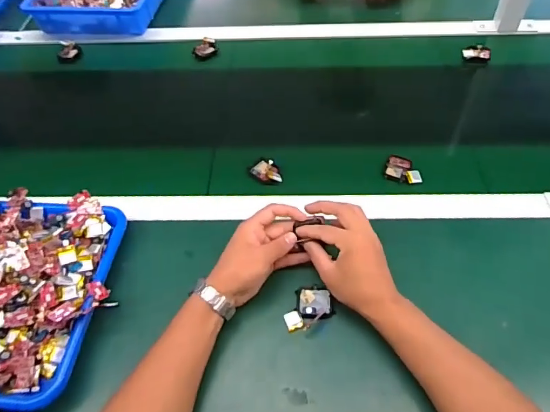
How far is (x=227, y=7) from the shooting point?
983 mm

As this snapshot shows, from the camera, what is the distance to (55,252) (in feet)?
1.774

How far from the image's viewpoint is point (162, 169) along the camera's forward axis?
1.251 meters

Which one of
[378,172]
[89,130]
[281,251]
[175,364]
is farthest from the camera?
[89,130]

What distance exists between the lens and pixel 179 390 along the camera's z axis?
0.446 m

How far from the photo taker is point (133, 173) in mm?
1198

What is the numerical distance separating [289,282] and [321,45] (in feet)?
1.745

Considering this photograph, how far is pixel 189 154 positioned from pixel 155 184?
0.129 meters

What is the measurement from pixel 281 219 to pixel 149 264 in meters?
0.194

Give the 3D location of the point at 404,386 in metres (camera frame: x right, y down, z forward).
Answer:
(0.137, 0.191, 0.450)

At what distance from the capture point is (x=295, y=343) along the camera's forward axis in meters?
0.497

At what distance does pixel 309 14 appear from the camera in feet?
3.093

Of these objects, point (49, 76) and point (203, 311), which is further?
point (49, 76)

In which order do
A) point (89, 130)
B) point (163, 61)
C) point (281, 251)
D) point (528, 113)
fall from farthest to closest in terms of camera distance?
point (89, 130)
point (528, 113)
point (163, 61)
point (281, 251)

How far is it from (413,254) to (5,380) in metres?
0.485

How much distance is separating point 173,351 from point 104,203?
244mm

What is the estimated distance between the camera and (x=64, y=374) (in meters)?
0.475

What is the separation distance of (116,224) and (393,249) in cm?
36.5

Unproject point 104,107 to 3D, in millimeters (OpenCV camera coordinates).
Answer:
(-432, -254, 1110)

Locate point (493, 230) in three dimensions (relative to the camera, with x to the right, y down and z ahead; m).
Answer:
(0.291, 0.033, 0.550)

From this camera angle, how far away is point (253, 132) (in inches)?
34.60

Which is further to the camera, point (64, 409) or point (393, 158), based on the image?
point (393, 158)

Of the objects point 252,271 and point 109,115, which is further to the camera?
point 109,115
